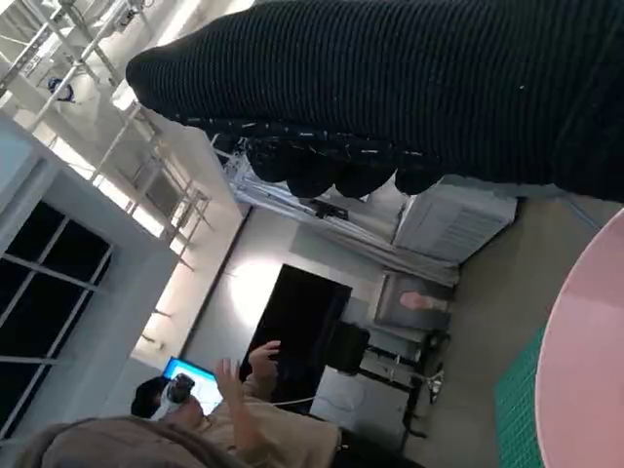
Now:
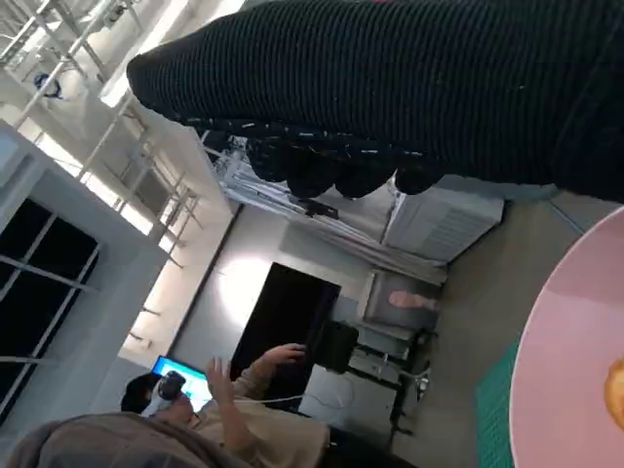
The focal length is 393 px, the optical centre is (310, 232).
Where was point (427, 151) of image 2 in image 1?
on the gripper
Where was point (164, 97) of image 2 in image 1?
on the gripper
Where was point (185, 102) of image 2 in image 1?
on the gripper
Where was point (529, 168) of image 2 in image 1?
on the gripper
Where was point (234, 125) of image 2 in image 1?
on the gripper
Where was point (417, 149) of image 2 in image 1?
on the gripper
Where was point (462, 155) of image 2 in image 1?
on the gripper
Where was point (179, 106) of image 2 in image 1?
on the gripper
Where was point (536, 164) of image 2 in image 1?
on the gripper
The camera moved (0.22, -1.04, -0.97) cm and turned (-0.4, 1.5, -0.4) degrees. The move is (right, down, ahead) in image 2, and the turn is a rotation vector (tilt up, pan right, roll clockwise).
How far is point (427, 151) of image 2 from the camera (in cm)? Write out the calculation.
Same point in image 1: it moves with the camera, so can't triangulate
Estimated depth ≈ 7.3 cm
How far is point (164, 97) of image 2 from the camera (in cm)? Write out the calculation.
Same point in image 1: it moves with the camera, so can't triangulate
Estimated depth ≈ 8.8 cm
